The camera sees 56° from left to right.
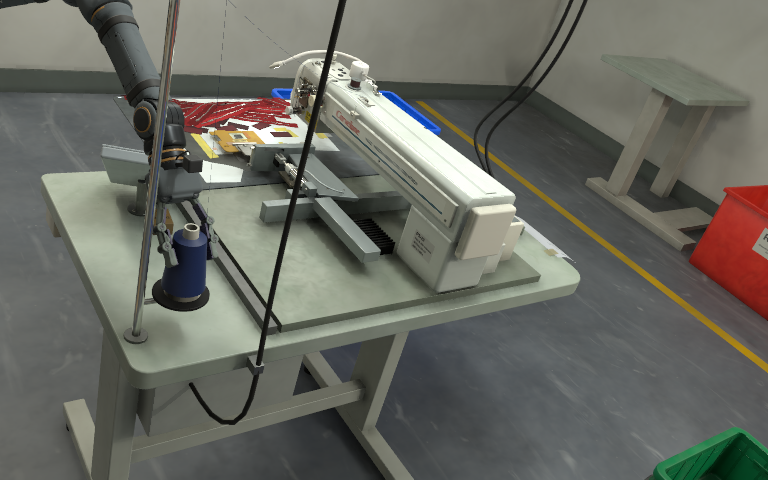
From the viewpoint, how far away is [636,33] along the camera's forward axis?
485.3 centimetres

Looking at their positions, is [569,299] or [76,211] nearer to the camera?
[76,211]

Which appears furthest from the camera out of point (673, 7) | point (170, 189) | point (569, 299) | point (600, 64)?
point (600, 64)

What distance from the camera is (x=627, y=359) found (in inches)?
118.03

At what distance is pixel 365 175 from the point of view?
1953 mm

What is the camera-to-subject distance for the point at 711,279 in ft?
12.655

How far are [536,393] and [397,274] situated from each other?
1.286 meters

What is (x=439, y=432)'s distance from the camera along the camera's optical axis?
2.349 metres

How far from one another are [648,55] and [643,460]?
10.358ft

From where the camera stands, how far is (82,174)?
5.345ft

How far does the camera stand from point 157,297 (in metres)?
1.208

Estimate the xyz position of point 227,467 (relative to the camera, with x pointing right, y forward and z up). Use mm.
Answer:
(-435, 2014, -633)

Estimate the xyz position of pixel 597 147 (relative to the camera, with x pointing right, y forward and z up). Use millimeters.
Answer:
(1528, 5181, 662)

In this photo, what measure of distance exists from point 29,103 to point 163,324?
2716 millimetres

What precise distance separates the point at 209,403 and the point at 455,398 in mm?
1106

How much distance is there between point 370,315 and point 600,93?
4155mm

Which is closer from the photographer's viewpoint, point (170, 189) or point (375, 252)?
point (170, 189)

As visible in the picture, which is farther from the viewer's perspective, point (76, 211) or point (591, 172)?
point (591, 172)

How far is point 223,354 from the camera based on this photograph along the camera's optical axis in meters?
1.259

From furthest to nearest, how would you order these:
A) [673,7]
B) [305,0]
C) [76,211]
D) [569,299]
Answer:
[673,7] > [305,0] > [569,299] > [76,211]

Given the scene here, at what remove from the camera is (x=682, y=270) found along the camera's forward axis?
3857mm

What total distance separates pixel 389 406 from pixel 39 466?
3.436 ft

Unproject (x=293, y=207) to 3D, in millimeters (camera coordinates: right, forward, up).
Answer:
(-140, 1118, 50)
